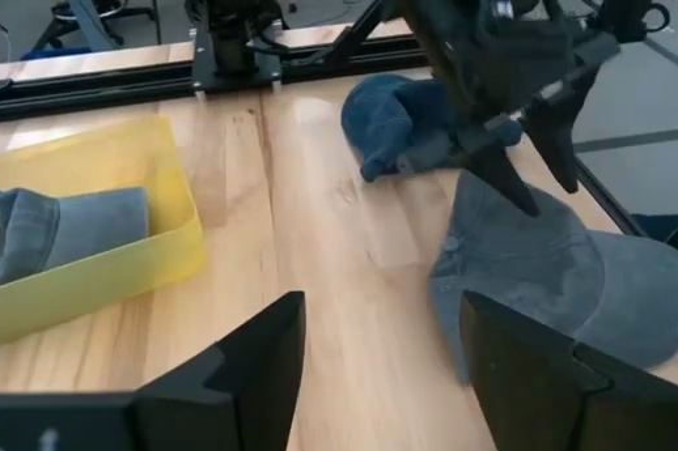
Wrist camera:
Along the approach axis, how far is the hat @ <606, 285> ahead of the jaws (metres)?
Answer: 0.193
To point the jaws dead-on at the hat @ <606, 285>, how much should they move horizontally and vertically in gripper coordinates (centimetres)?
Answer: 18.7 right / 8.6 down
